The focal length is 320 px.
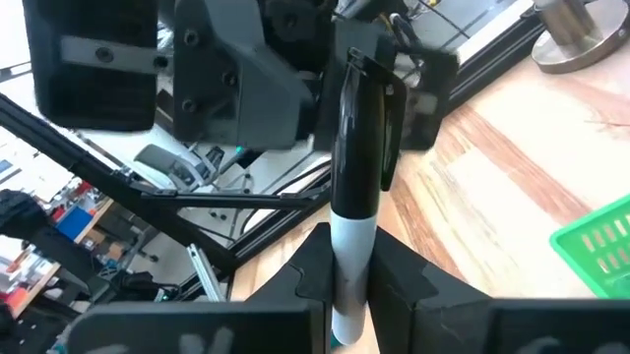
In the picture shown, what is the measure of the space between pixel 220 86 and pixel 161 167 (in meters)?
3.651

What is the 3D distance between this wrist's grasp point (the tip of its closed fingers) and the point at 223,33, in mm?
84

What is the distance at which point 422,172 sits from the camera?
459 millimetres

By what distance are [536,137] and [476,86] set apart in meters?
0.157

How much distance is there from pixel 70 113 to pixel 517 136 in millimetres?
426

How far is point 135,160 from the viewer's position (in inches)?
137.71

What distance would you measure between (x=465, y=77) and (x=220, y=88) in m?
0.490

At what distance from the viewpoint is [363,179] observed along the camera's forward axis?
0.257ft

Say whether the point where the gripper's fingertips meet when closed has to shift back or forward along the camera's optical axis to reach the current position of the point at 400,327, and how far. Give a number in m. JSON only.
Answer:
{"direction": "back", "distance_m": 0.040}

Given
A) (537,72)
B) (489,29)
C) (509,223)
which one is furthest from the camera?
(489,29)

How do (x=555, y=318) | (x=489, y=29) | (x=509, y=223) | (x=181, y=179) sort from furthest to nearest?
(x=181, y=179), (x=489, y=29), (x=509, y=223), (x=555, y=318)

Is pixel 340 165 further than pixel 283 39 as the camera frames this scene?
No

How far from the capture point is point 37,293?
260.3 centimetres

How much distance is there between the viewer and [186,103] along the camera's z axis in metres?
0.125

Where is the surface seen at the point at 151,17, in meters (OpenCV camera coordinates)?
(-0.067, -0.066, 0.129)

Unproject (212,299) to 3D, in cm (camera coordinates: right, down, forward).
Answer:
(-19.1, 22.2, 58.7)

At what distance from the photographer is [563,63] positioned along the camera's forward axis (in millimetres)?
387

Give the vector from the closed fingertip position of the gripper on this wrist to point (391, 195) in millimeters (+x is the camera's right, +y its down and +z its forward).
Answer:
(101, 6, 365)

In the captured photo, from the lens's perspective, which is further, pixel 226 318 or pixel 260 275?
pixel 260 275

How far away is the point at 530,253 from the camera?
286mm

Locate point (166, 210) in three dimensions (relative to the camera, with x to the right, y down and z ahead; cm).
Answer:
(-27.3, 5.9, 58.4)

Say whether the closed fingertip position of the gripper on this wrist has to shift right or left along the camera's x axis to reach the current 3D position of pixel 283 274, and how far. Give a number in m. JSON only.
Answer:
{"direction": "left", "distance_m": 0.017}

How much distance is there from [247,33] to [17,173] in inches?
198.79

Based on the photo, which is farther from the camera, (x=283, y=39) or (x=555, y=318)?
(x=283, y=39)

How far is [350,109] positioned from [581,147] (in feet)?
1.161

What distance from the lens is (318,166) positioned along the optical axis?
687 millimetres

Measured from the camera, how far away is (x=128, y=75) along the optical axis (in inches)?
5.14
